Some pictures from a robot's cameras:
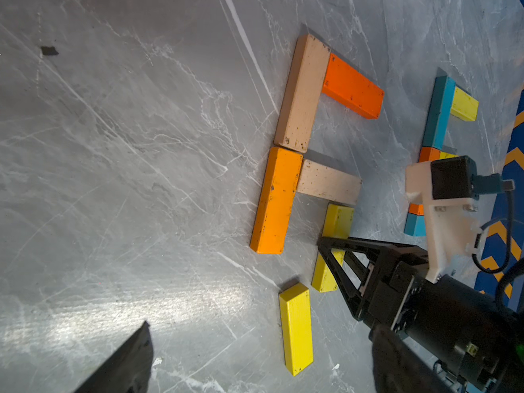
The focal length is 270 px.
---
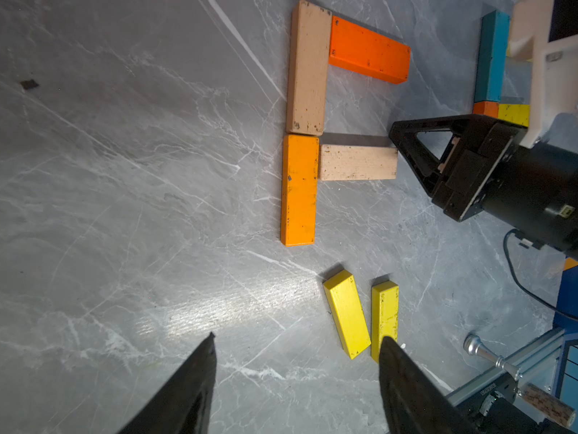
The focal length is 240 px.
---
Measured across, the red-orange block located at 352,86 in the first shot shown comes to three centimetres.
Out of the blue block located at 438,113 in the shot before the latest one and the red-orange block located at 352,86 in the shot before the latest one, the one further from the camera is the blue block.
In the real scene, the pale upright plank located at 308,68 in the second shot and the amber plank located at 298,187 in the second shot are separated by nine centimetres, point to point.
